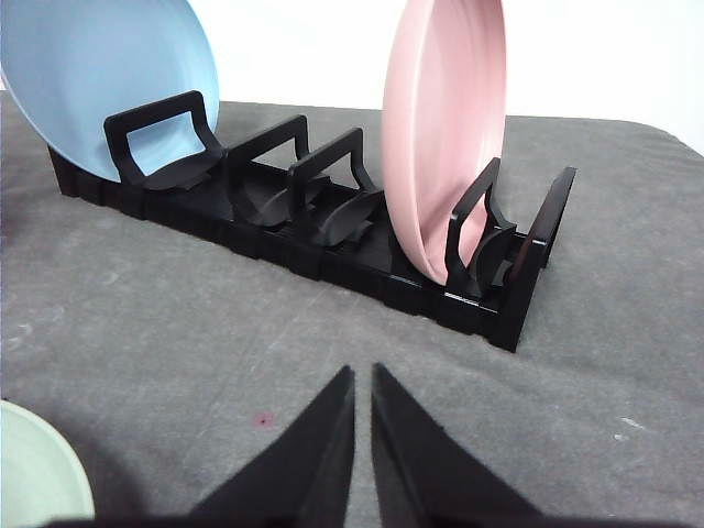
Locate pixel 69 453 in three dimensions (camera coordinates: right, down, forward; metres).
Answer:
(-0.119, 0.078, 0.204)

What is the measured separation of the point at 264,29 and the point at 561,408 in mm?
580

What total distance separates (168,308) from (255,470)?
27.5 cm

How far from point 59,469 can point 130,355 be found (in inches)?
3.32

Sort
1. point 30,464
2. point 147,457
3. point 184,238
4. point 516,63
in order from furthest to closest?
point 516,63, point 184,238, point 147,457, point 30,464

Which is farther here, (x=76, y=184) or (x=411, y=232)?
(x=76, y=184)

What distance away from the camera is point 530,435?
9.92 inches

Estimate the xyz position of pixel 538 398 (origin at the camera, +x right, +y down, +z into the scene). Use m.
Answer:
(0.096, 0.074, 0.272)

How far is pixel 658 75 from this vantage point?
25.93 inches

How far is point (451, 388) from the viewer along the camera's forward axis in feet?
0.90

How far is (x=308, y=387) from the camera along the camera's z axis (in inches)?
10.65

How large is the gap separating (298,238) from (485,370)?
0.15 m

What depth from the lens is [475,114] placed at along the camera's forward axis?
1.278 feet

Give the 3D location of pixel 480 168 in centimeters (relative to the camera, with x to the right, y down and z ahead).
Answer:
(9.5, -7.6, 40.1)

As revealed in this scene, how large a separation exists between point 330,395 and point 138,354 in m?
0.23

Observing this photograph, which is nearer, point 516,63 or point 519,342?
point 519,342

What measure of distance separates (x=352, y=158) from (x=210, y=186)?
13.4 centimetres

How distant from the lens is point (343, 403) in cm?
8.8

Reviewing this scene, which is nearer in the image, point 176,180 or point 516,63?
point 176,180

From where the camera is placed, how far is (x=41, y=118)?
364mm

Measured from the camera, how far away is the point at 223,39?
0.65 metres

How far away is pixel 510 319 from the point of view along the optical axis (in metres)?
0.29

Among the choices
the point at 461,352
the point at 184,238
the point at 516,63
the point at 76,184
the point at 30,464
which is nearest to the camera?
the point at 30,464
